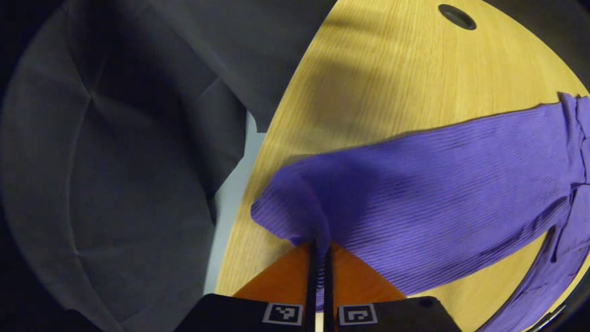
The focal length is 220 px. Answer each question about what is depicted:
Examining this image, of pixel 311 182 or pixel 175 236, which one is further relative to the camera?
pixel 175 236

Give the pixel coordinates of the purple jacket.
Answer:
(582,183)

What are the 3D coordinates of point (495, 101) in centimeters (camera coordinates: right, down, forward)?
(19.7, -7.3, 13.6)

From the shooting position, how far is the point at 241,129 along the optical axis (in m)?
0.728

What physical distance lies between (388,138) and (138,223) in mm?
455

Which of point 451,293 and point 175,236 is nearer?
point 451,293

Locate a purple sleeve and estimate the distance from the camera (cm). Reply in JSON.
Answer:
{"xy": [426, 190], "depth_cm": 13.6}

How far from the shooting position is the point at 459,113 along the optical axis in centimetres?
13.9

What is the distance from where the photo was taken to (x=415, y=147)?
0.138 meters

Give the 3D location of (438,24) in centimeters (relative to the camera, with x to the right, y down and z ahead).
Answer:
(15.6, -18.4, 15.2)

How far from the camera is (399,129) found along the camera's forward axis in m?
0.143

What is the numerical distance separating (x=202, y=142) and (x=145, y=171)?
25.5 centimetres

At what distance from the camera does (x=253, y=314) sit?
61 mm

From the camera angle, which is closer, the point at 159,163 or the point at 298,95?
the point at 298,95

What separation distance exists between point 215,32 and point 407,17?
13.41 inches

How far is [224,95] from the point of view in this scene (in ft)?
1.866

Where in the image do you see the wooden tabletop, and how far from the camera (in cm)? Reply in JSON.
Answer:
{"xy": [399, 75], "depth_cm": 14.8}

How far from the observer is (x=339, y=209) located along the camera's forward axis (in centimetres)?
14.0

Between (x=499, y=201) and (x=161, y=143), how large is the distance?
0.561m

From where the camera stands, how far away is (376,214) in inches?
5.42
